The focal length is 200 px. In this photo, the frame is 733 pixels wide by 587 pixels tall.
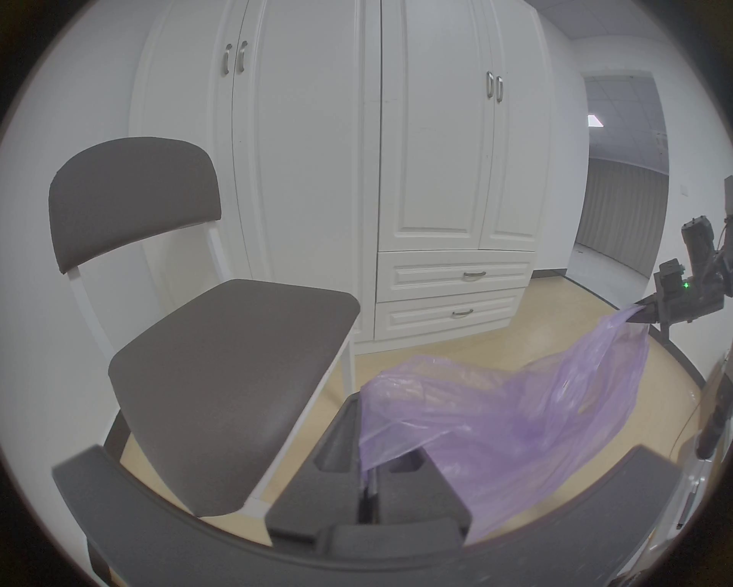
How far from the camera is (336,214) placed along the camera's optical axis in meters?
0.53

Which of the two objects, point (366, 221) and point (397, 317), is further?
point (397, 317)

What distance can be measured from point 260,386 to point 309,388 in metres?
0.06

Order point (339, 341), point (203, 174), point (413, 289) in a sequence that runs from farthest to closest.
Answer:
1. point (413, 289)
2. point (203, 174)
3. point (339, 341)

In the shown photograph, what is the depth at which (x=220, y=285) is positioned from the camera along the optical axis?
41.3 centimetres

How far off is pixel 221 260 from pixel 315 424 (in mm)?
553

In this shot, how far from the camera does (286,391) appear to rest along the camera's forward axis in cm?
19.1

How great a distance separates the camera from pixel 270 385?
0.642 ft

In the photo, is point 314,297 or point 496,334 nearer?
point 314,297

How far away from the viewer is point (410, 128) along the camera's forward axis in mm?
448

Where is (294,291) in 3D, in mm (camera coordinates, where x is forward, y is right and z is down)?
(389, -146, -7)

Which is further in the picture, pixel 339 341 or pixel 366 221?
pixel 366 221

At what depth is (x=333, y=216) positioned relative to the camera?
535 mm

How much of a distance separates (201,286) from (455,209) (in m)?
0.88

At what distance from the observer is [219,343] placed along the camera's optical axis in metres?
0.24

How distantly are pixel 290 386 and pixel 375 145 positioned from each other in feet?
1.90

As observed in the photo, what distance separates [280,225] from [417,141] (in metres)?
0.46

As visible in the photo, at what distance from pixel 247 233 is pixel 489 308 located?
101.8 centimetres

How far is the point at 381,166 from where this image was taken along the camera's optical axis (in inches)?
19.26

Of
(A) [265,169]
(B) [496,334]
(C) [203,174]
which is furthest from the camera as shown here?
(B) [496,334]

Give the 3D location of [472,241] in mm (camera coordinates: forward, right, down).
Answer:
(659, 389, -194)

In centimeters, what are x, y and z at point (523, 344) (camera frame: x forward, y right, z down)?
(83.7, 81.4, 25.7)

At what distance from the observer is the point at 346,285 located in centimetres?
64.8
